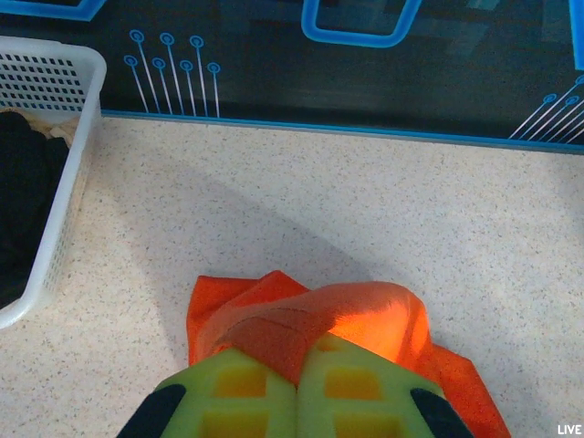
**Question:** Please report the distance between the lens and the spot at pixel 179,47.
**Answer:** Looks like 45 cm.

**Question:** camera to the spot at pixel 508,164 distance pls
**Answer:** The depth is 58 cm.

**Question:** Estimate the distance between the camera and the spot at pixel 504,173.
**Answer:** The depth is 57 cm.

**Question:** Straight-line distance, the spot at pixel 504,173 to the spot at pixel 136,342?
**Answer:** About 59 cm apart.

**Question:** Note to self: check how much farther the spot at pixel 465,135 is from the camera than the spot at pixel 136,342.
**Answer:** Close to 20 cm.

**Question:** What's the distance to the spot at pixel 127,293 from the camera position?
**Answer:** Roughly 43 cm.

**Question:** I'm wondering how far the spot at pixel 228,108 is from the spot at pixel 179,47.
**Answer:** Just about 12 cm.

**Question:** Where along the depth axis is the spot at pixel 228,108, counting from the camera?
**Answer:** Somewhere near 55 cm.

